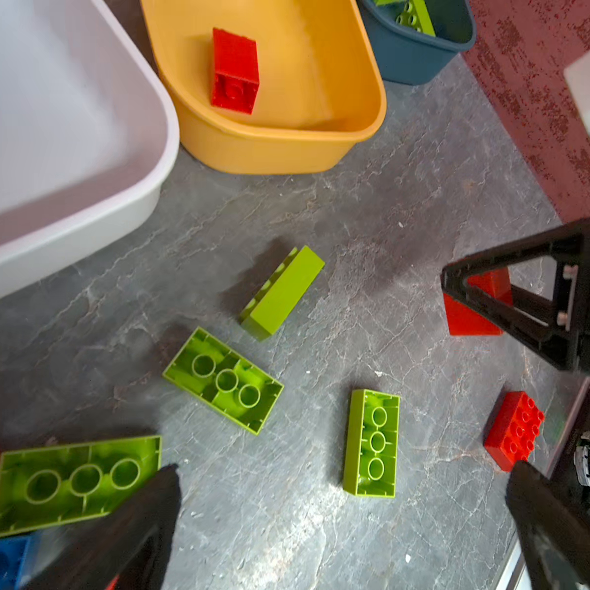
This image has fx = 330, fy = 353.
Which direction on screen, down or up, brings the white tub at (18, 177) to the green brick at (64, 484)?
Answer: Down
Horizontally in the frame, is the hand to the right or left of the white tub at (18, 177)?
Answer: Right
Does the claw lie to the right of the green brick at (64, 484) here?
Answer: Yes
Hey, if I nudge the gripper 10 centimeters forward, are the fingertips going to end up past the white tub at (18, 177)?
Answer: No
